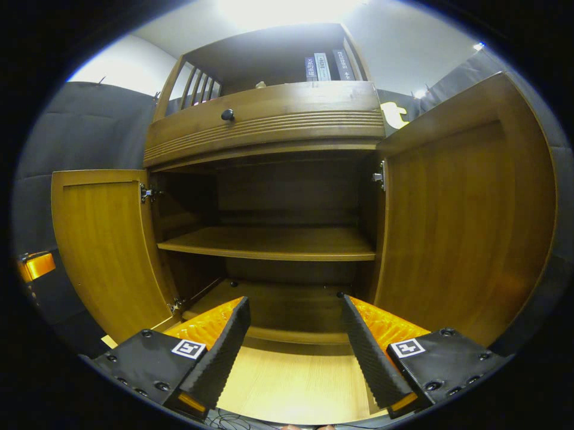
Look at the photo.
What's the distance from my viewpoint to the spot at pixel (183,298), in m? Digits only. 0.530
How far does the camera sit from the spot at pixel (298,296), in m? Digits only. 0.667
Which is at a greater distance from the camera, the spot at pixel (170,173) or the spot at pixel (267,294)? spot at pixel (267,294)
what's the real distance the spot at pixel (267,294) to the spot at pixel (298,296)
In m, please. Digits only. 0.122
Measure the straight-line distance from the spot at pixel (183,298) to the spot at pixel (170,173). In m, please. Digits only. 0.470
What's the depth of the spot at pixel (262,221) in this frame, in m? Digits only. 0.729
Work out how far the spot at pixel (402,114) is from the camera's viewpoint. In m, please. Digits only. 0.812
How far does the camera sit from the spot at pixel (290,286), in m? Digits only. 0.747
